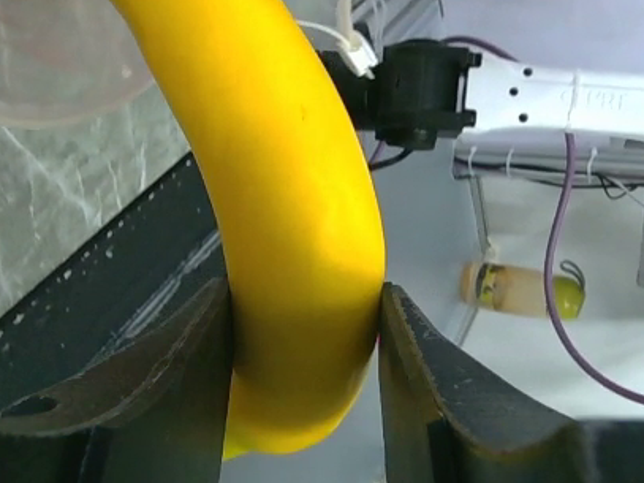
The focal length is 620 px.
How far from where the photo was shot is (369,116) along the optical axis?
0.535m

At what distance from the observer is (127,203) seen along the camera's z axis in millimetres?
419

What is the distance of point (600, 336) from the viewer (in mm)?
1119

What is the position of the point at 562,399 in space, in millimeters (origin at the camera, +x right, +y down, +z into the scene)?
(425, 279, 1090)

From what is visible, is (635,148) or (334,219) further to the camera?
(635,148)

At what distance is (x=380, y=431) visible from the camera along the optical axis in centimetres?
76.8

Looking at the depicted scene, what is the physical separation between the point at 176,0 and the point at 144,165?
0.318 metres

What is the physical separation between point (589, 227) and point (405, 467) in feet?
3.155

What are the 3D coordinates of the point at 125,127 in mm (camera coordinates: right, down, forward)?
(-130, -76, 410)

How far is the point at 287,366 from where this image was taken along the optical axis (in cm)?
13.7

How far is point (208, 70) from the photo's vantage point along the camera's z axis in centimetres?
12.3

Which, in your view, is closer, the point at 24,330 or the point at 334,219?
the point at 334,219

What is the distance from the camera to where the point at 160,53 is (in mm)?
126

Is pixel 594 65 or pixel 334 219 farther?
pixel 594 65

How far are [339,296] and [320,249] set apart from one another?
0.012m

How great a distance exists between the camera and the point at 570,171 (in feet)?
1.686

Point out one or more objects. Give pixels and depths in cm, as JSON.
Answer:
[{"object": "banana", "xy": [258, 138], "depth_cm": 12.2}]

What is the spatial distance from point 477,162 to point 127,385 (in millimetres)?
834
